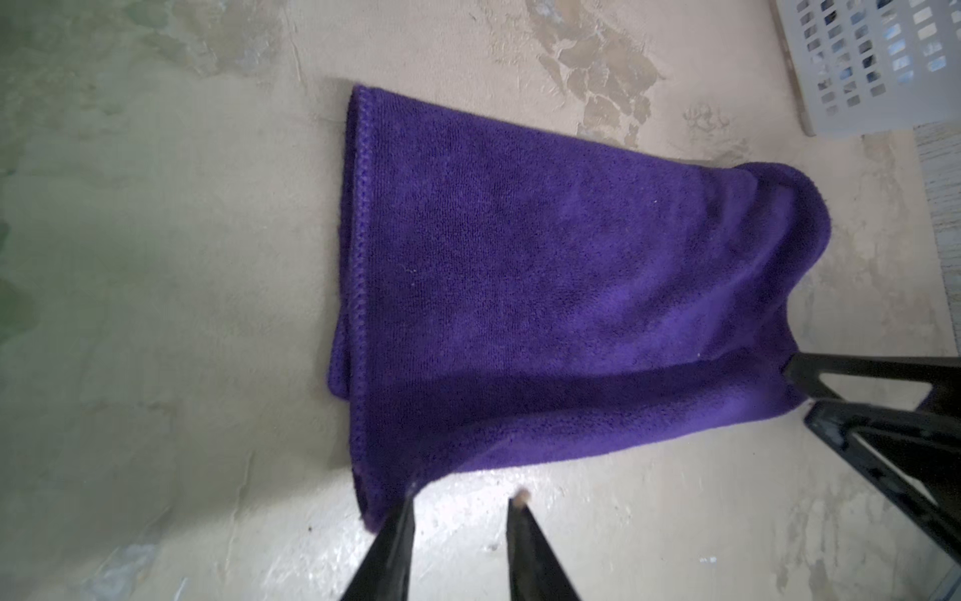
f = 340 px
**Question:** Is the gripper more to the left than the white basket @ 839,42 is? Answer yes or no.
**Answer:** Yes

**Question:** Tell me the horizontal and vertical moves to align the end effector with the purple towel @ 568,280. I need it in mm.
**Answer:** It needs 55 mm right and 16 mm up.

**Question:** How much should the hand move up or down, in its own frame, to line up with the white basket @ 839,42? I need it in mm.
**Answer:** Jog 131 mm up.

